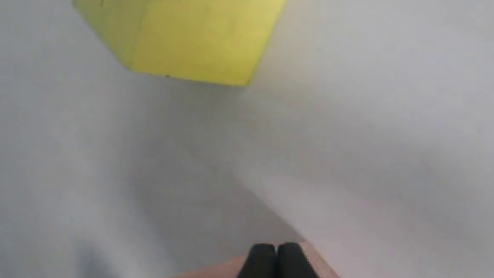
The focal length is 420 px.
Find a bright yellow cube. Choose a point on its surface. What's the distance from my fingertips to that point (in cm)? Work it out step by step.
Where the fingertips would meet: pixel (276, 276), depth ≈ 12.0 cm
Bright yellow cube: pixel (192, 25), depth ≈ 16.4 cm
Ahead = object depth − fingertip depth = 16.4 − 12.0 = 4.4 cm
Right of the fingertips ≈ -3.2 cm
Down from the fingertips ≈ -8.6 cm
Total distance = √(ahead² + right² + down²) = √(4.4² + (-3.2)² + (-8.6)²) = 10.2 cm
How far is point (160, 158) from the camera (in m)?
0.248
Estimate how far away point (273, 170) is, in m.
0.185
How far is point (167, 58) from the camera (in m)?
0.164
